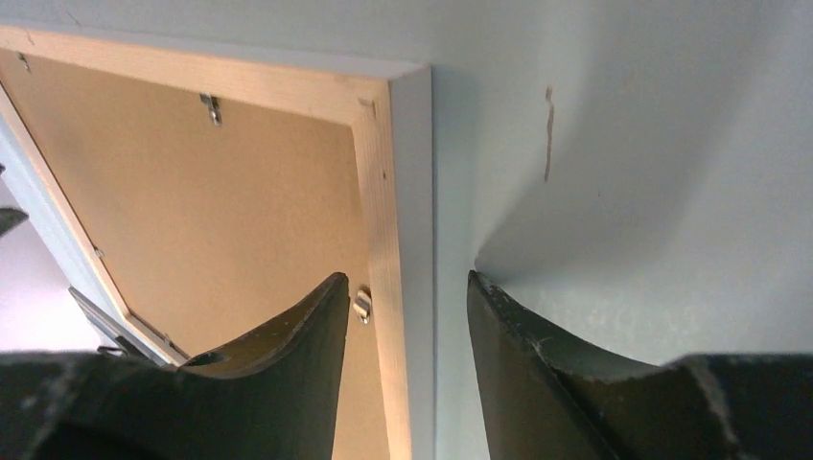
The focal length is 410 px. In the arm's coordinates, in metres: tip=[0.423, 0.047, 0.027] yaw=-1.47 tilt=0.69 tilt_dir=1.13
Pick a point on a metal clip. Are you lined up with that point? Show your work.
Metal clip: pixel (361, 305)
Where the gripper would land if it went straight down: (408, 278)
Offset right in the image ≈ -0.028 m
Offset up in the image ≈ -0.029 m
Image right, in the arm's axes = (cos(yaw), sin(yaw)) = (cos(-1.47), sin(-1.47)) = (0.101, -0.995)
Image up, in the arm's axes = (-sin(yaw), cos(yaw)) = (0.995, 0.101)
Move = offset right * image right + offset up * image up = -0.028 * (0.101, -0.995) + (-0.029) * (0.995, 0.101) = (-0.032, 0.025) m
New position = tip + move = (0.423, 0.047) + (-0.032, 0.025) = (0.391, 0.072) m
Distance to move = sqrt((-0.032)^2 + 0.025^2) = 0.041 m
Lined up (within 0.02 m)? 0.041 >= 0.02, so no
